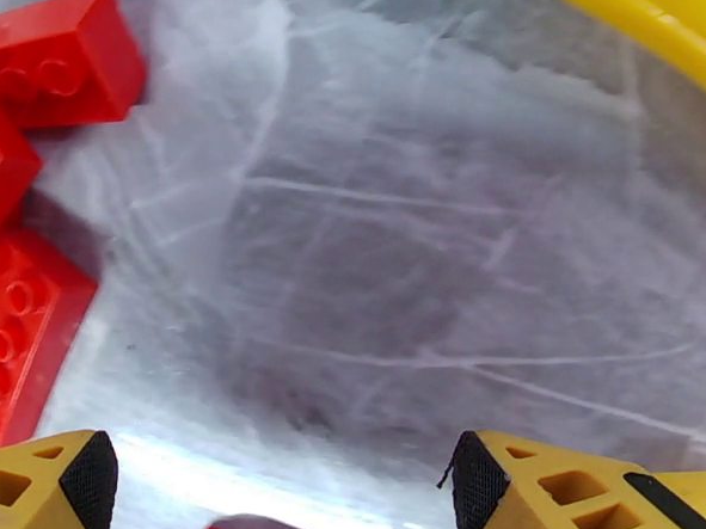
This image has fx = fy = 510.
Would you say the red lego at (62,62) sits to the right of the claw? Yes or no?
No.

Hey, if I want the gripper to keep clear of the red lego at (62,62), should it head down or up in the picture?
Down.

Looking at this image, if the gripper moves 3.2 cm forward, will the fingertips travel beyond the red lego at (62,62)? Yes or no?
No.

